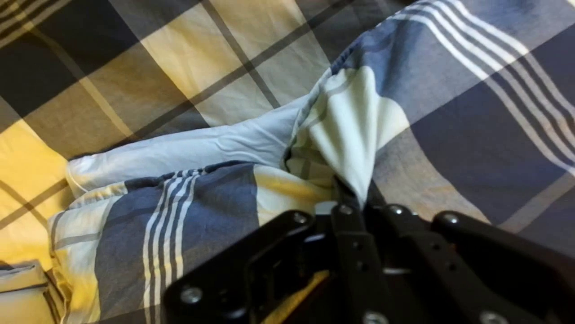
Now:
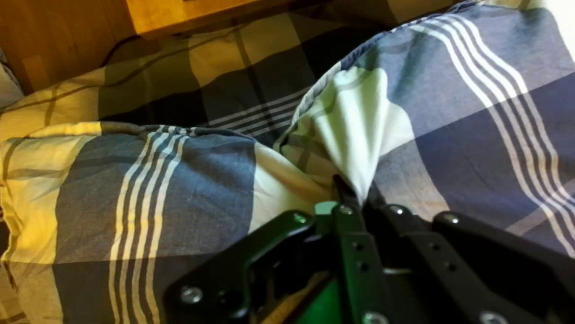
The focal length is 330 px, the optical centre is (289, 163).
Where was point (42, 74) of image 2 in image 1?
out of view
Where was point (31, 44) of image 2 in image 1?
out of view
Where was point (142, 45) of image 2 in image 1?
out of view
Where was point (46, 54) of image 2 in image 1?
out of view
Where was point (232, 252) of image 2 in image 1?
on the gripper
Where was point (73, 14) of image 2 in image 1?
out of view
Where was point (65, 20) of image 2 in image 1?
out of view
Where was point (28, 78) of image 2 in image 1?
out of view
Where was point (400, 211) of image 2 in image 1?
on the gripper
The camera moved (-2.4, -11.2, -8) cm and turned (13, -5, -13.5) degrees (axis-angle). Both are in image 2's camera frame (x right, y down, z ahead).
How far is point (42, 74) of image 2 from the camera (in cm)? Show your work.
Same point in image 1: out of view, so can't triangulate
Depth by eye: about 116.2 cm
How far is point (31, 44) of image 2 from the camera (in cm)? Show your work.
Same point in image 1: out of view, so can't triangulate
Depth by eye: about 114.8 cm
